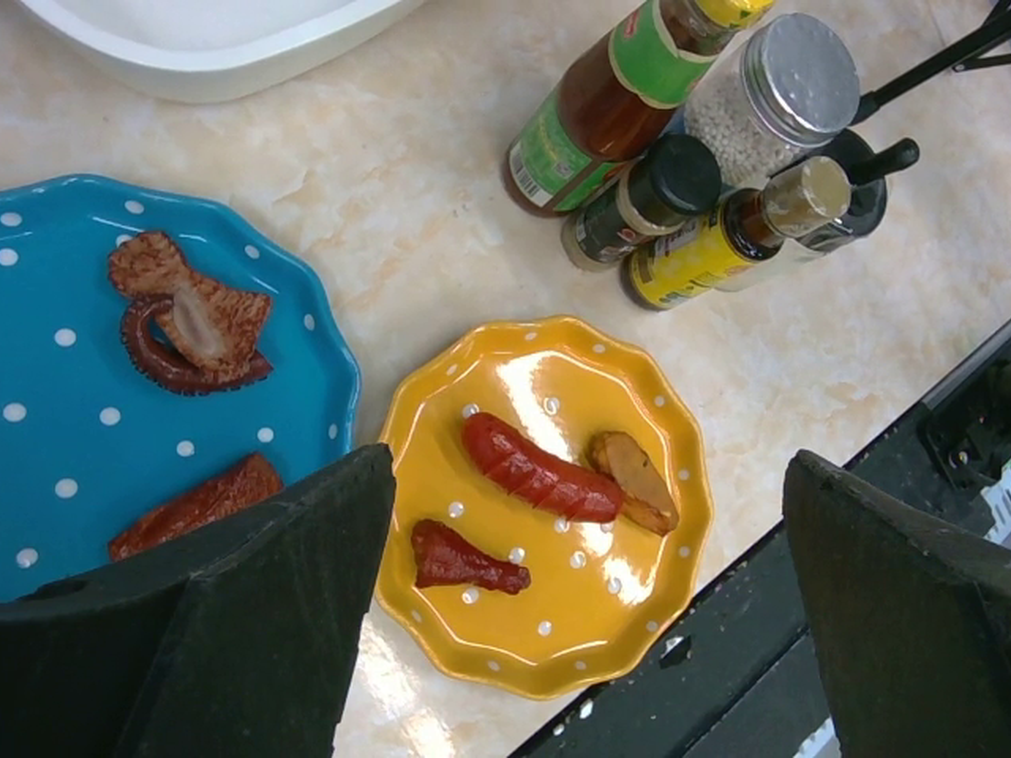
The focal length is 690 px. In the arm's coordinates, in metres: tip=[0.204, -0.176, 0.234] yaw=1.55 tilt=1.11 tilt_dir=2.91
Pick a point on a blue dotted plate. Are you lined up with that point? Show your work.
Blue dotted plate: pixel (51, 446)
Going straight down, the gripper lands at: (410, 494)
Gap right in the image ≈ -0.150 m
Gap up in the image ≈ 0.017 m
Image right, in the arm's axes = (cos(yaw), sin(yaw)) = (cos(1.55), sin(1.55)) = (0.021, 1.000)
Image up, in the arm's axes = (-sin(yaw), cos(yaw)) = (-1.000, 0.021)
Move = gap right · image right + gap up · image up = -0.150 · (0.021, 1.000) + 0.017 · (-1.000, 0.021) = (-0.020, -0.150) m
Goal = tip + move = (0.204, -0.176) + (-0.020, -0.150) = (0.184, -0.326) m
Length of the move = √((-0.020)² + (-0.150)²) = 0.151 m
Lined up (within 0.02 m)? 0.151 ≥ 0.02, so no
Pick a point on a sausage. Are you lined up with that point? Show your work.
Sausage: pixel (567, 490)
Going straight down, the gripper lands at: (410, 494)
Gap right in the image ≈ 0.074 m
Gap up in the image ≈ 0.004 m
Image right, in the arm's axes = (cos(yaw), sin(yaw)) = (cos(1.55), sin(1.55)) = (0.021, 1.000)
Image up, in the arm's axes = (-sin(yaw), cos(yaw)) = (-1.000, 0.021)
Move = gap right · image right + gap up · image up = 0.074 · (0.021, 1.000) + 0.004 · (-1.000, 0.021) = (-0.002, 0.074) m
Goal = tip + move = (0.204, -0.176) + (-0.002, 0.074) = (0.202, -0.102) m
Length of the move = √((-0.002)² + 0.074²) = 0.074 m
Lined up (within 0.02 m)? 0.074 ≥ 0.02, so no
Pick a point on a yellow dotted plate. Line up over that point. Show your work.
Yellow dotted plate: pixel (548, 375)
Going straight down, the gripper lands at: (410, 494)
Gap right in the image ≈ 0.073 m
Gap up in the image ≈ 0.068 m
Image right, in the arm's axes = (cos(yaw), sin(yaw)) = (cos(1.55), sin(1.55)) = (0.021, 1.000)
Image up, in the arm's axes = (-sin(yaw), cos(yaw)) = (-1.000, 0.021)
Move = gap right · image right + gap up · image up = 0.073 · (0.021, 1.000) + 0.068 · (-1.000, 0.021) = (-0.066, 0.074) m
Goal = tip + move = (0.204, -0.176) + (-0.066, 0.074) = (0.138, -0.102) m
Length of the move = √((-0.066)² + 0.074²) = 0.099 m
Lined up already (within 0.02 m)? 0.099 ≥ 0.02, so no
